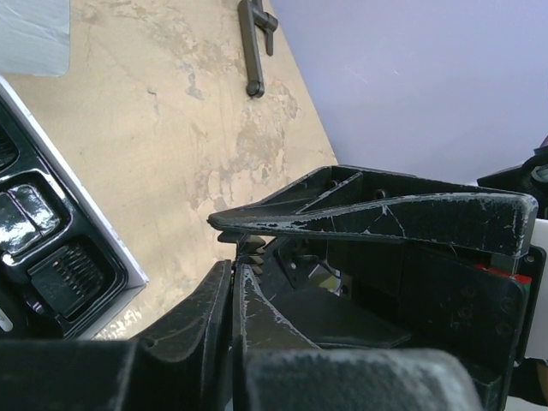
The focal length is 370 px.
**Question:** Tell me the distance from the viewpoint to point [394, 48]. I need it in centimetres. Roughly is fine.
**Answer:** Approximately 73 cm.

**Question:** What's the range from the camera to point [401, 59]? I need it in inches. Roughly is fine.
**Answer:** Maybe 29 in.

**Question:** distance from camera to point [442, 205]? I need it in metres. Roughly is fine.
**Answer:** It's 0.14 m away.

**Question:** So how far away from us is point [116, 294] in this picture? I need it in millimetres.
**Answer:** I'd estimate 300 mm.

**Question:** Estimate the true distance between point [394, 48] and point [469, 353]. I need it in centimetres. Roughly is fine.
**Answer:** The distance is about 70 cm.

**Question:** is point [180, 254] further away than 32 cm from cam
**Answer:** yes

